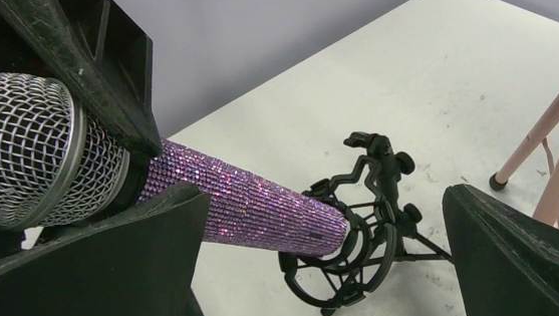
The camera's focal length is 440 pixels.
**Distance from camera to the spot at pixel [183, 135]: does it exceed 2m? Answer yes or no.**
no

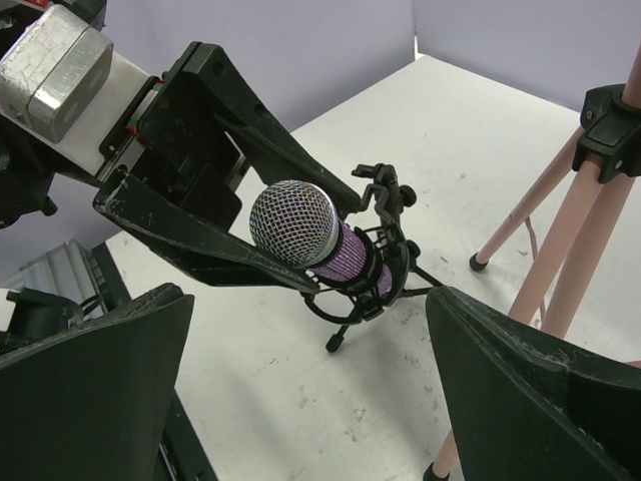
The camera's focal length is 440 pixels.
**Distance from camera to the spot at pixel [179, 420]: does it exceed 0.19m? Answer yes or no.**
yes

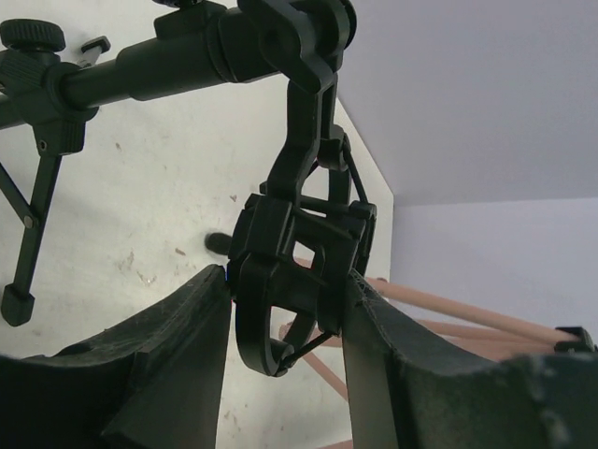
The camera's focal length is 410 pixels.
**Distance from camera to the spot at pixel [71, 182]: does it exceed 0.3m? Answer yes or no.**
no

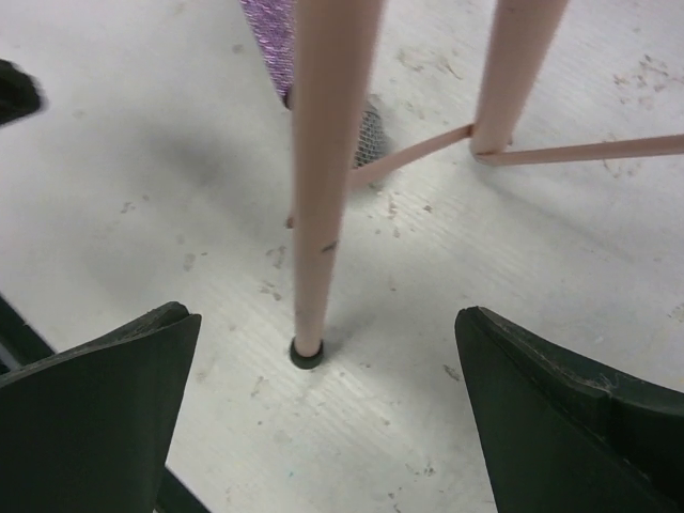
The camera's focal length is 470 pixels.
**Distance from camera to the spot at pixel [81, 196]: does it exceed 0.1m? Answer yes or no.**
yes

